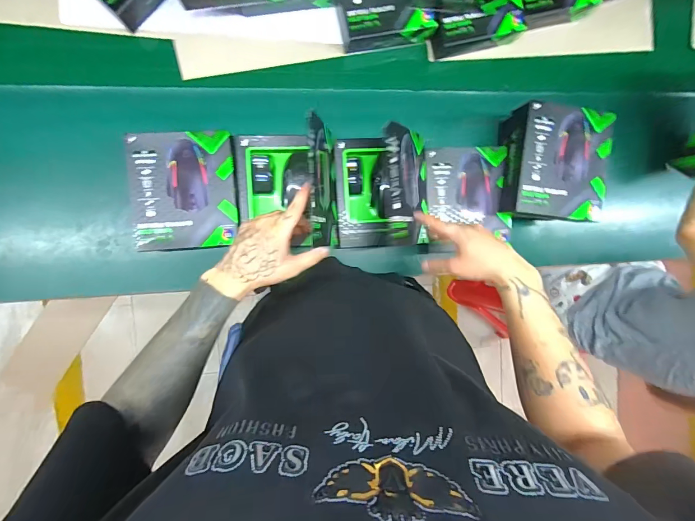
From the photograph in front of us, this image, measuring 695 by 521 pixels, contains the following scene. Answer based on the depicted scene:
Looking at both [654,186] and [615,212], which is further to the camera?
[615,212]

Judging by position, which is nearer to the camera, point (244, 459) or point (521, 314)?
point (244, 459)

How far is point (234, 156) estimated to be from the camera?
0.55 m

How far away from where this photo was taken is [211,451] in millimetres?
205

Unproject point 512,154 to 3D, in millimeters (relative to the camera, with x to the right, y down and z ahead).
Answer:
(282, -181, 584)

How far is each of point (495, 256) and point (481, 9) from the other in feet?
1.42

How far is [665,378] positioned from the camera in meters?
0.71

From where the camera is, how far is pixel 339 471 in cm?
19.6

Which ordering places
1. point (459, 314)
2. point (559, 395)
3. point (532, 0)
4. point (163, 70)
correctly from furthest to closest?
point (459, 314), point (163, 70), point (532, 0), point (559, 395)

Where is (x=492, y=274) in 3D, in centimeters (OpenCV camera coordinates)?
(18.5, 1.8, 43.5)

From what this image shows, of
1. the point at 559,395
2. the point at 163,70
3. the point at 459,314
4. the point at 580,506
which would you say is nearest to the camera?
the point at 580,506

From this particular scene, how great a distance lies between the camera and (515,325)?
41.8 centimetres

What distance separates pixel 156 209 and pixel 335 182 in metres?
0.28

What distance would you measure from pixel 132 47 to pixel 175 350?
0.71 m

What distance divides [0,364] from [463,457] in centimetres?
162.2

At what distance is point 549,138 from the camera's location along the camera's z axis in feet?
1.83

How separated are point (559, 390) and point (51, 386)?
1.65m

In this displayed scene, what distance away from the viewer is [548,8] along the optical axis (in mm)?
608

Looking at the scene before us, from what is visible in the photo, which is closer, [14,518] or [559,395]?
[14,518]

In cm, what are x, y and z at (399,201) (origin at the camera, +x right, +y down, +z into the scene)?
(7.4, -8.4, 48.3)

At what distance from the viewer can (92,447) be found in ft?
0.88

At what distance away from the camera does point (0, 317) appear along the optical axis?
1178 mm

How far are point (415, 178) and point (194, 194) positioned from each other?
1.159 ft
